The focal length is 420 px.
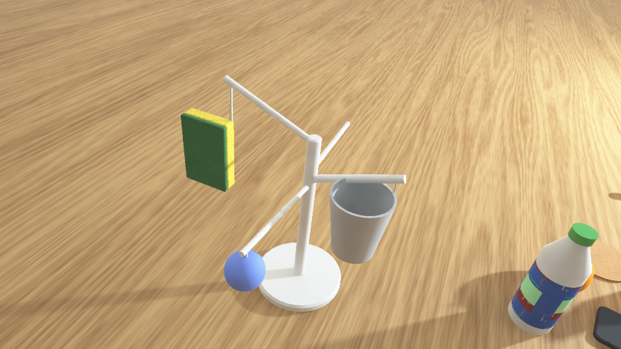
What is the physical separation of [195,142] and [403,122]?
0.68 meters

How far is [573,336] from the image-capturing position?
60.9 centimetres

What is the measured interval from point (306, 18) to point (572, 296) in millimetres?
1536

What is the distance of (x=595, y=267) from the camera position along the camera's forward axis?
0.72 meters

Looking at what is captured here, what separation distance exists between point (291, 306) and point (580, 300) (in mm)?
461

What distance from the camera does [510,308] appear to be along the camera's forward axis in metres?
0.63

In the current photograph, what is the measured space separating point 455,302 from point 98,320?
509 millimetres

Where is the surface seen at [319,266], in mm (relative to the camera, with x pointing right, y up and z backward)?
(13, -144, -653)

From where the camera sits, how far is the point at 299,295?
0.61 meters

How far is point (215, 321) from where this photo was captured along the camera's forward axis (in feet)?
1.88

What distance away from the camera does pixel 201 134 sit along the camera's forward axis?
0.55 meters

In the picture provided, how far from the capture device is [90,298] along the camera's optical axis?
58.5 cm

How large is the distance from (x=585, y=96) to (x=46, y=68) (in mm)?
1644

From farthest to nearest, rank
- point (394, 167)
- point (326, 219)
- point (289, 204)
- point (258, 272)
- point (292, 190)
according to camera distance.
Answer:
point (394, 167)
point (292, 190)
point (326, 219)
point (289, 204)
point (258, 272)

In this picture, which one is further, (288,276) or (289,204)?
(288,276)

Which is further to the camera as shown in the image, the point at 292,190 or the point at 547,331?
the point at 292,190

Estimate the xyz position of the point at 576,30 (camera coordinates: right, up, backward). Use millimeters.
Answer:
(1304, 706, -2064)

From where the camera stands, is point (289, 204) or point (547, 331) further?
point (547, 331)

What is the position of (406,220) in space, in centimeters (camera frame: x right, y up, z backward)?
(17.9, -8.6, -78.4)

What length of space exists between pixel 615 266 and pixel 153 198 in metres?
0.82

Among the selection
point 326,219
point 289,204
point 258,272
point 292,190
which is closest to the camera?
point 258,272

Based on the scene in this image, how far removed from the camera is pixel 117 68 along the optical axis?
1.21 meters

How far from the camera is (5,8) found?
1.53 meters
